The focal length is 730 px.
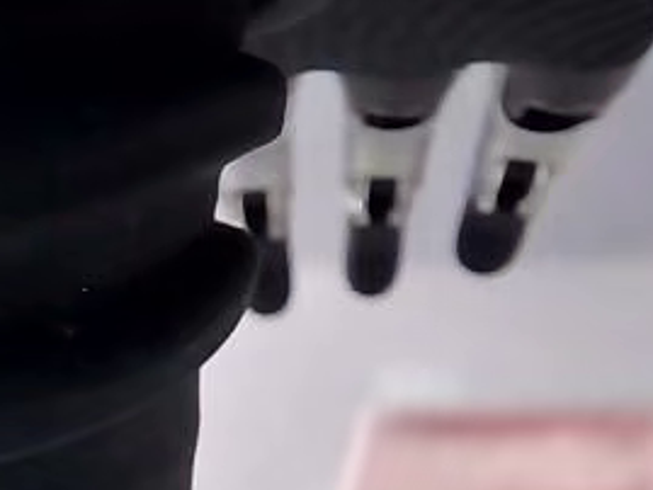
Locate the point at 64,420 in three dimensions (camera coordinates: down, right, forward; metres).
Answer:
(0.014, -0.020, 0.055)

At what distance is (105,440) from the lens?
0.060 metres

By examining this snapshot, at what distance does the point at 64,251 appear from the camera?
0.055 meters

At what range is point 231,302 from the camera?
2.74 inches

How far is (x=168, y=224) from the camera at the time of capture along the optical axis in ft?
0.206

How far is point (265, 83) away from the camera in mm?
68

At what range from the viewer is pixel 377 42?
9.0 cm

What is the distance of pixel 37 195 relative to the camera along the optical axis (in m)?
0.051

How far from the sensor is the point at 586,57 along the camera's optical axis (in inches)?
3.80

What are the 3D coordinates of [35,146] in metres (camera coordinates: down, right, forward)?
(-0.006, -0.019, 0.051)

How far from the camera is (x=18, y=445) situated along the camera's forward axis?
2.14 inches

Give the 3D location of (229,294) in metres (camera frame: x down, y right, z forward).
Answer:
(0.005, -0.009, 0.069)
